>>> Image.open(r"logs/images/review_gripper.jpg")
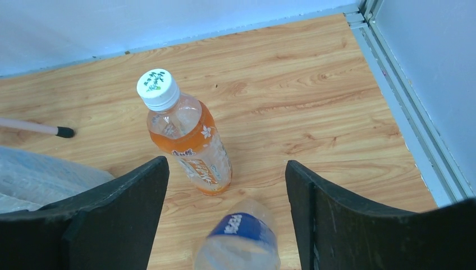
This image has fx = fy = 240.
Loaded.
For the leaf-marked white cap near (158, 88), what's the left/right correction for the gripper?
Roughly 5.4 cm left.

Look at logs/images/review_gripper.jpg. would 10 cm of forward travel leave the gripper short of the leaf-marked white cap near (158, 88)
No

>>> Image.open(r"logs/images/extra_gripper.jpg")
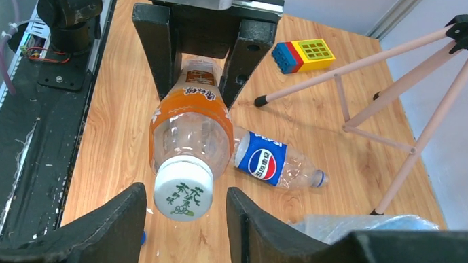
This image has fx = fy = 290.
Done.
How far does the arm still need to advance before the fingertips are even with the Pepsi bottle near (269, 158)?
Looks like 22.9 cm.

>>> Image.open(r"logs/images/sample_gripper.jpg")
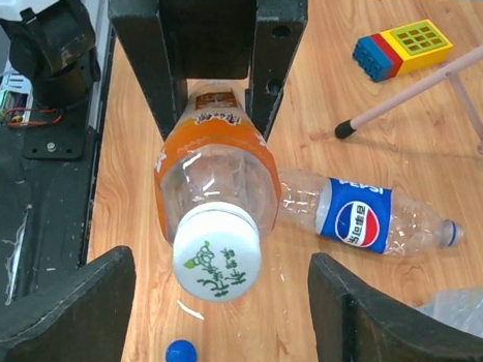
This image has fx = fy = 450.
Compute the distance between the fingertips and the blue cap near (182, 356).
30.7 cm.

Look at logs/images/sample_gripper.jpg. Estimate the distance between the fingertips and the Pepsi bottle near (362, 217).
The fingertips are 37.0 cm from the Pepsi bottle near (362, 217).

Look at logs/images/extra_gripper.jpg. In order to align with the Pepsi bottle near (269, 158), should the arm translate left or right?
Right.

